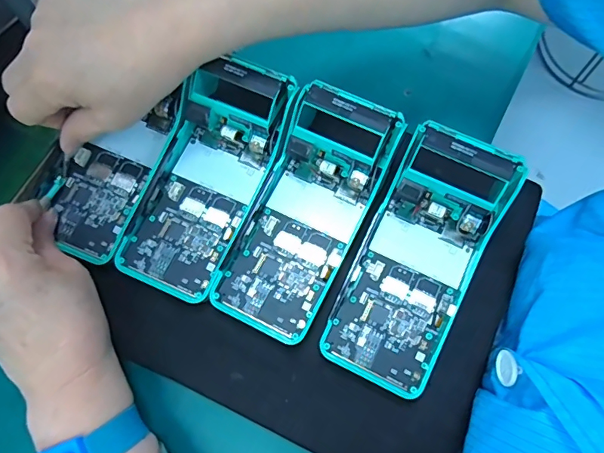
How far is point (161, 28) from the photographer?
0.275 m

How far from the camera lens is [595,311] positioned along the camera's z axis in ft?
0.757

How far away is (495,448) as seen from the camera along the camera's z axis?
231mm

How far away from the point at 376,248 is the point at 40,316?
21.8cm

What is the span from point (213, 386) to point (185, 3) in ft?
0.801

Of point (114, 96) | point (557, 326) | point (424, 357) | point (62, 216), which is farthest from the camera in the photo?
point (62, 216)

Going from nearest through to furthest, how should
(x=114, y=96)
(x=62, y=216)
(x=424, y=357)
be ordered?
1. (x=114, y=96)
2. (x=424, y=357)
3. (x=62, y=216)

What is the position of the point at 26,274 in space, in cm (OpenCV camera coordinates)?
(-15.8, 2.8, 26.6)

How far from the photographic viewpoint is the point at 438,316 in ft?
1.044

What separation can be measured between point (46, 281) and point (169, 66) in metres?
0.148

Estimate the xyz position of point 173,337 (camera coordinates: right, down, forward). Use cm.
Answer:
(-9.0, 7.8, 32.4)

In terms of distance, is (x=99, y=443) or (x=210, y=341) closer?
(x=99, y=443)

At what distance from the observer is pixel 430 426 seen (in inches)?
11.85

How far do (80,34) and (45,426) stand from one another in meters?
0.227

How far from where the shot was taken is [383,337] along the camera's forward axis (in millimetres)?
315

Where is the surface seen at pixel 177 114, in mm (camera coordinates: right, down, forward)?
(-92, -83, 344)

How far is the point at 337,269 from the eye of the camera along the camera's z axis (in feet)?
1.082

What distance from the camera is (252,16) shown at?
0.280m

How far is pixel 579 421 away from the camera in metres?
0.200

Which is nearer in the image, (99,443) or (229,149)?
(99,443)

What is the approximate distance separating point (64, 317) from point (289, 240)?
0.152 metres

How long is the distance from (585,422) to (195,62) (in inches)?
10.93
